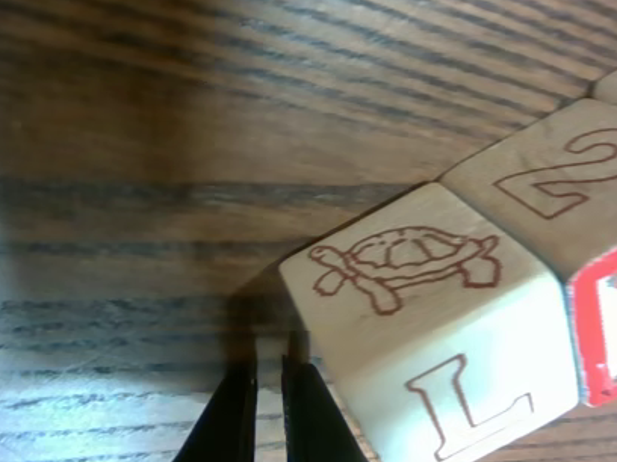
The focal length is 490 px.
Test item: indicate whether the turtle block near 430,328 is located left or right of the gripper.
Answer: right
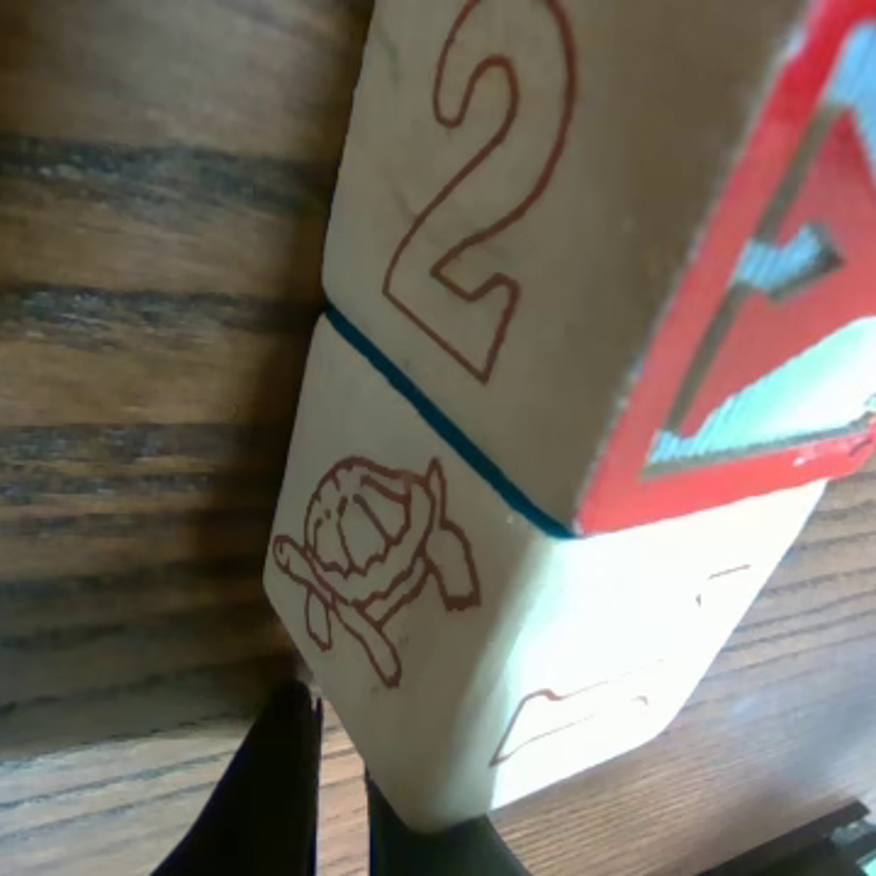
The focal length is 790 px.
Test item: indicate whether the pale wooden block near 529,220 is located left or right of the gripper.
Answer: right
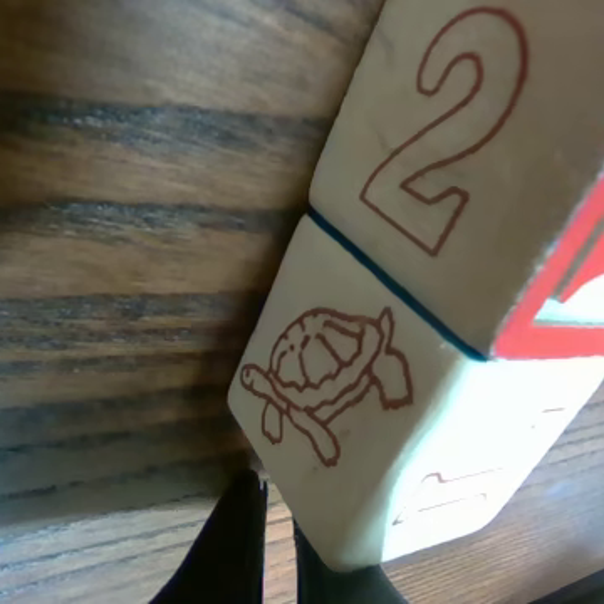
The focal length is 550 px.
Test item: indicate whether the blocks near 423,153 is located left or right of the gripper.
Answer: right
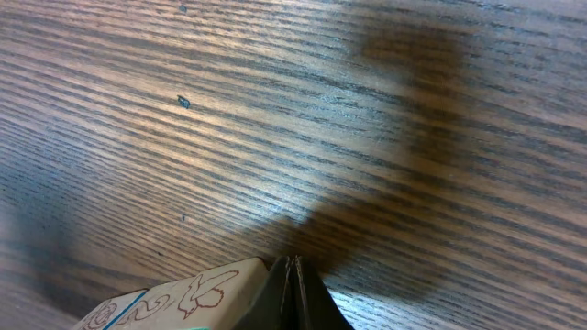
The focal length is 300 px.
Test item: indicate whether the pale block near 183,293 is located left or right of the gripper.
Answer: left
